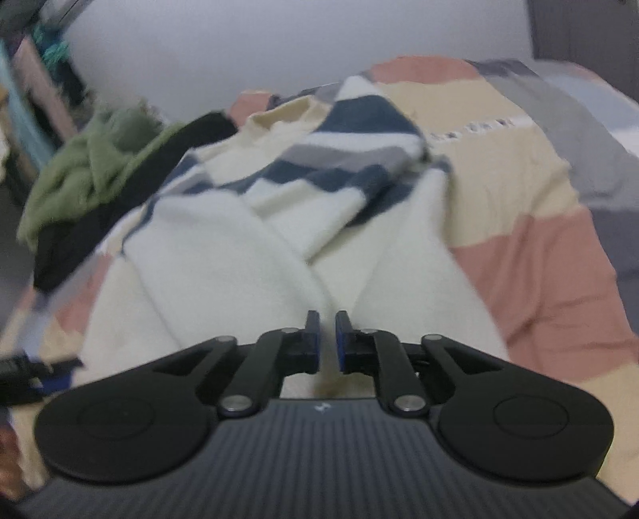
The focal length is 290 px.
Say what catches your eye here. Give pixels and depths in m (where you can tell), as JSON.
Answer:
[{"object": "sweater", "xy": [240, 260]}, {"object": "green garment", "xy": [92, 168], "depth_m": 0.574}, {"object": "black garment", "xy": [80, 240], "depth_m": 0.508}]

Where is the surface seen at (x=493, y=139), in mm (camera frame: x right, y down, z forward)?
(230, -150, 344)

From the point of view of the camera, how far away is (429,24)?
3.959 feet

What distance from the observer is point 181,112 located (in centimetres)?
178.0

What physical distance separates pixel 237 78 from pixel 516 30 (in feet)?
5.619

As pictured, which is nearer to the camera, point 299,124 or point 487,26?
point 299,124

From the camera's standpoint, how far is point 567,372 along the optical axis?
14.4 cm

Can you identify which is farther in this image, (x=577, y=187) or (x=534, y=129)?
(x=534, y=129)

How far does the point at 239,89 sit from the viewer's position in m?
1.651

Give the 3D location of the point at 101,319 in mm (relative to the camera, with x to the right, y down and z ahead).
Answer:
(-259, 82, 266)

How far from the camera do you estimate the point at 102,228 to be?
54.2cm

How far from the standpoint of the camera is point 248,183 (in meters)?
0.371

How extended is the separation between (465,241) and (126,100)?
2469 mm

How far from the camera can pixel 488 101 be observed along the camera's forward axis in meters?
0.422

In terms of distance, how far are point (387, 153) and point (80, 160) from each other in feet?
2.617

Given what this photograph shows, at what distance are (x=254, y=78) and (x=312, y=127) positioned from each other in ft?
4.803

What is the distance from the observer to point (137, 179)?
1.924 ft
